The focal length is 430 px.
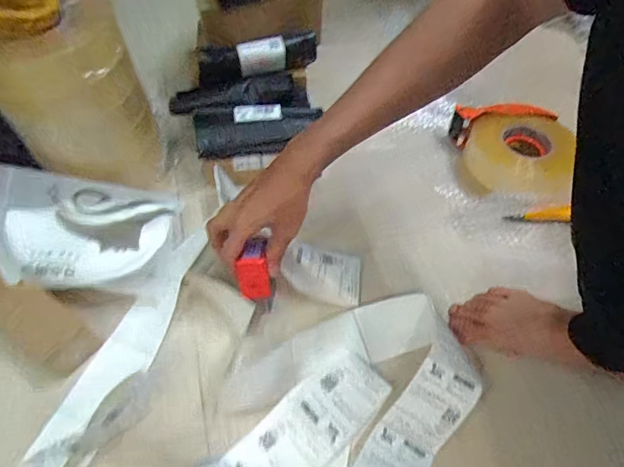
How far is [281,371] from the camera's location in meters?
0.540

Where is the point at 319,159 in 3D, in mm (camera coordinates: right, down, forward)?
(8, -79, 458)

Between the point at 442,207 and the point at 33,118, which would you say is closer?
the point at 33,118

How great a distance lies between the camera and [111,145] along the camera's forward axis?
613 mm

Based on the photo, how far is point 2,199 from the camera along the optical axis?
0.567 metres

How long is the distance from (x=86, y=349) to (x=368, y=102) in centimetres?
47.7

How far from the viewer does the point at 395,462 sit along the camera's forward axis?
1.640ft

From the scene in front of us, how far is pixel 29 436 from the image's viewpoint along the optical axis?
526 millimetres

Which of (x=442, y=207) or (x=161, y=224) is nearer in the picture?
(x=161, y=224)

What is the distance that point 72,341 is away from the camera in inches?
22.40

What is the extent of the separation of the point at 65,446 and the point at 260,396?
225 mm

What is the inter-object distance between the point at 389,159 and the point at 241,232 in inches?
16.92

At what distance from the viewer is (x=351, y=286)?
2.047 ft

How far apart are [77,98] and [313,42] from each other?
0.404m

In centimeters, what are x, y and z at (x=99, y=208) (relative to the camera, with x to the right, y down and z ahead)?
(-29.8, -3.6, 60.0)

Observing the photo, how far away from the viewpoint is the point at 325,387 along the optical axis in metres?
0.532

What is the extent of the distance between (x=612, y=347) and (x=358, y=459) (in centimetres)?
33.0

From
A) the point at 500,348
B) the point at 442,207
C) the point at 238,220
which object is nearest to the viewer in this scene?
the point at 238,220

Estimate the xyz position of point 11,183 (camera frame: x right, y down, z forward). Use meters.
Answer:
(-0.402, -0.066, 0.573)

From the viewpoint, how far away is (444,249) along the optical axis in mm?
674

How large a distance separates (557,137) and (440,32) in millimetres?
390

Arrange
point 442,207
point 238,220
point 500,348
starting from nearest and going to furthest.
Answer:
point 238,220
point 500,348
point 442,207

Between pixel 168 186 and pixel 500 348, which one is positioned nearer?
pixel 500 348
